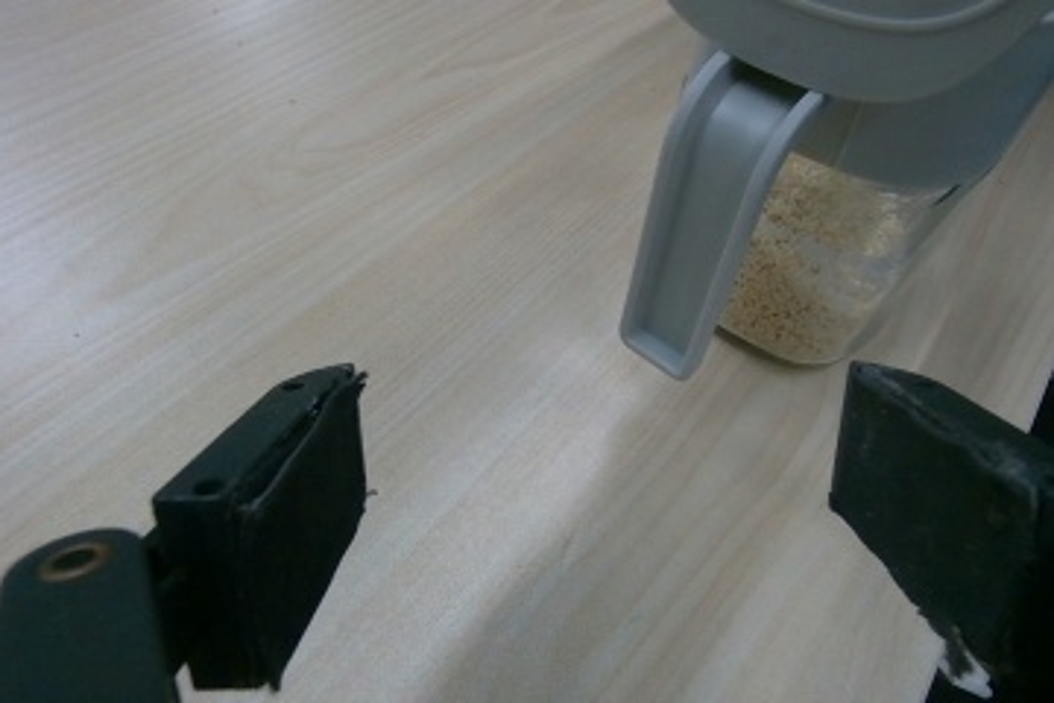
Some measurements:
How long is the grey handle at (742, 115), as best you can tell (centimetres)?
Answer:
6.8 centimetres, roughly.
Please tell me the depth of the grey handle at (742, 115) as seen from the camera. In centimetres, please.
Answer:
11.9 centimetres.
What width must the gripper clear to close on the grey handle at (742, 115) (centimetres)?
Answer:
Around 2.1 centimetres, I'd say.
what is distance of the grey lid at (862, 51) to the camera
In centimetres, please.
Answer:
The camera is 10.3 centimetres from the grey lid at (862, 51).
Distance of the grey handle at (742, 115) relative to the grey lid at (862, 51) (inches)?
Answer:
Best guess: 0.9 inches.
